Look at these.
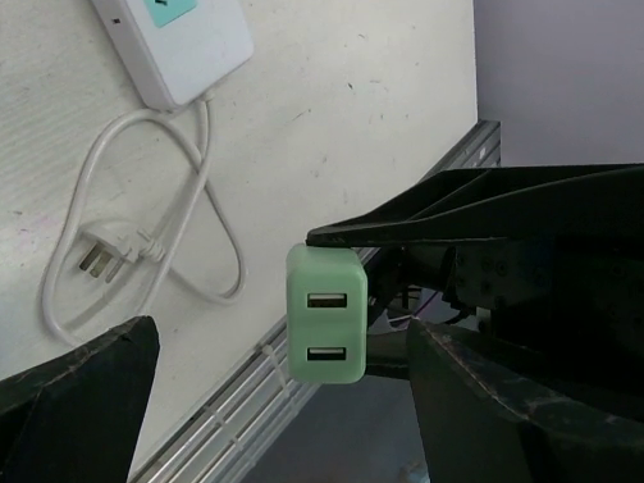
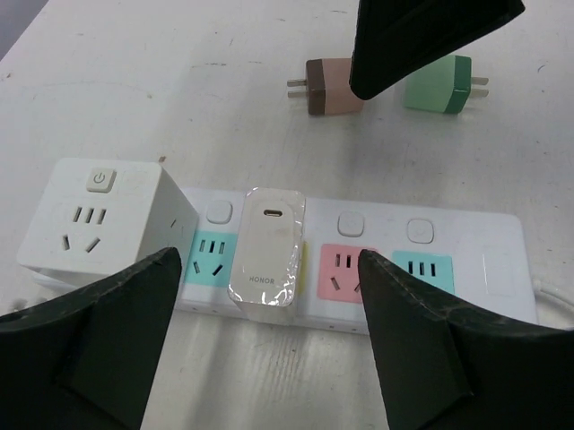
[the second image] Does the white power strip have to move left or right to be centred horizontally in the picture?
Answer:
left
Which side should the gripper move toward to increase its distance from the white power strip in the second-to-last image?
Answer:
right
